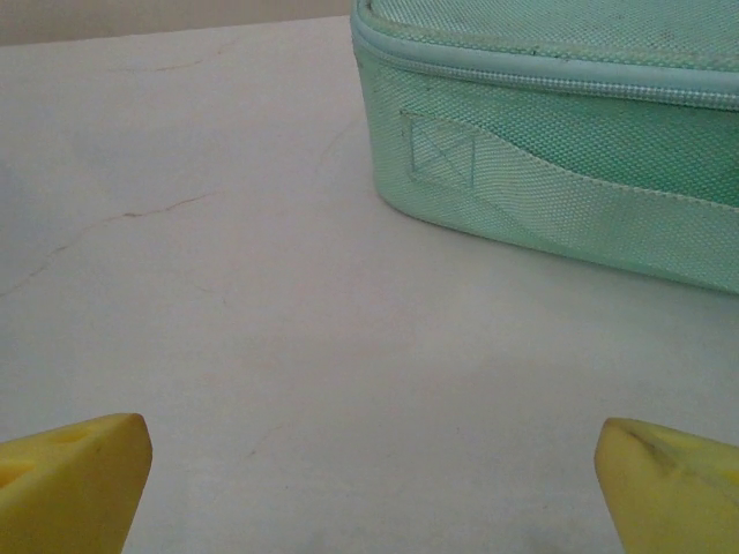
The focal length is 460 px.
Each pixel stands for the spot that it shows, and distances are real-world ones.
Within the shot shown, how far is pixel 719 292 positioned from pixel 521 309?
7.4 centimetres

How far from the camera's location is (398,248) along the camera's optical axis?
0.211 metres

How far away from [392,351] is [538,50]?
11.5 cm

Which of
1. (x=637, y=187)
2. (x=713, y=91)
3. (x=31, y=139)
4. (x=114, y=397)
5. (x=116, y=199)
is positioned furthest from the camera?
(x=31, y=139)

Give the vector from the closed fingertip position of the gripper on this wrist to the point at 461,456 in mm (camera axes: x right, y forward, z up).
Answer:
(30, 57, -26)

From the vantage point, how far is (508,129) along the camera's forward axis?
152 millimetres

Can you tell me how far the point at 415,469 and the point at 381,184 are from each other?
0.131m

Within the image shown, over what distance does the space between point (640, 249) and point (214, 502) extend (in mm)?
171

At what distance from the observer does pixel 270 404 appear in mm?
173

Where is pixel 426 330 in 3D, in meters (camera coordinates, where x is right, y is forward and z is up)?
(0.024, 0.183, -0.022)

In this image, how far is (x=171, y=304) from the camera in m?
0.211

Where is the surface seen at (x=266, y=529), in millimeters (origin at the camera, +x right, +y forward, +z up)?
(-33, 147, -82)

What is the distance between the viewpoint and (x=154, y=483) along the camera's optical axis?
0.161 m

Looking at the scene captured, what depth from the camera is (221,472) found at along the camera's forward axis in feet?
0.525

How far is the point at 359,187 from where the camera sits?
241mm

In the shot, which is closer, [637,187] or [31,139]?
[637,187]

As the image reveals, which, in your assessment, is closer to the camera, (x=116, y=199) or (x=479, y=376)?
(x=479, y=376)

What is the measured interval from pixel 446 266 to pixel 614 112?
90 mm

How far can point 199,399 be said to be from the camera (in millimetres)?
179

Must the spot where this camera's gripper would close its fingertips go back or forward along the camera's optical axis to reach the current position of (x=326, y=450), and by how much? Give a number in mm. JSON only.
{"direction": "forward", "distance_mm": 65}

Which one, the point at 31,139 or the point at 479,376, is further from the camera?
the point at 31,139

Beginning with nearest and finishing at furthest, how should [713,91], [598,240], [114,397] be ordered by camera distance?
[713,91] < [598,240] < [114,397]

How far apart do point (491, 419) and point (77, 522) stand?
0.124 m

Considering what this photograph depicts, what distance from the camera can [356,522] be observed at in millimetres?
144

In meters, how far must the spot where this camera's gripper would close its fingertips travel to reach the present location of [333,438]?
0.073

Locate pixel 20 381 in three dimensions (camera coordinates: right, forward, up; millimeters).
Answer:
(-152, 197, -46)

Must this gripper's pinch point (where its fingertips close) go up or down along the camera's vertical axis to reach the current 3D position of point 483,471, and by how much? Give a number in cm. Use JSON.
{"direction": "down", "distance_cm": 3.0}
